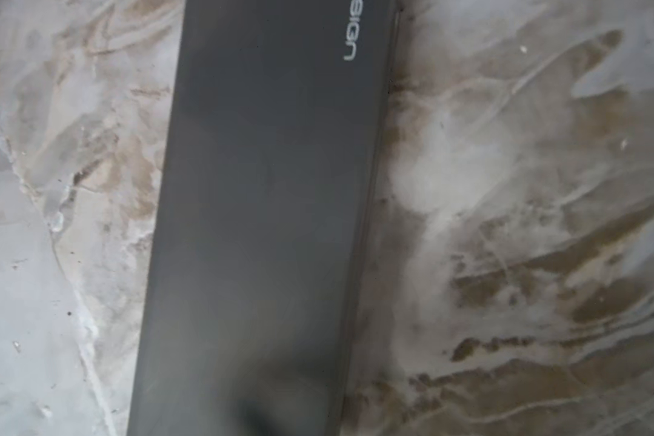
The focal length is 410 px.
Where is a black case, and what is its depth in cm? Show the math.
Pixel: (288, 27)
Opposite edges: (151, 254), (357, 282)
Size in the image = √((357 − 151)² + (282 − 254)²) = 208 px
Real size ≈ 6.9 cm
Depth = focal length × real size / size in the image = 410 × 6.9 / 208 = 13.6 cm
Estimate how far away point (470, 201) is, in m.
0.13
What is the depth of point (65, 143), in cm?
17.8
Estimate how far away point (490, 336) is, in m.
0.13
